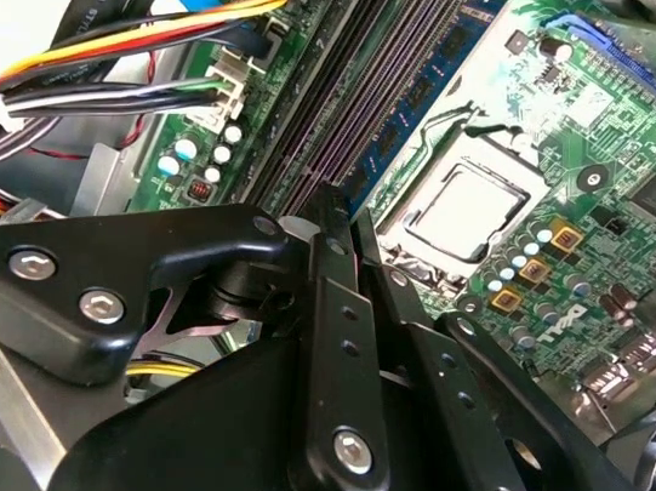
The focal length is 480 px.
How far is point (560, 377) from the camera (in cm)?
24.9
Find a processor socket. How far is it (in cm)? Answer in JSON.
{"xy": [475, 190], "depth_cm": 18.6}
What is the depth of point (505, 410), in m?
0.107
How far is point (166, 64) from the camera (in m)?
0.173
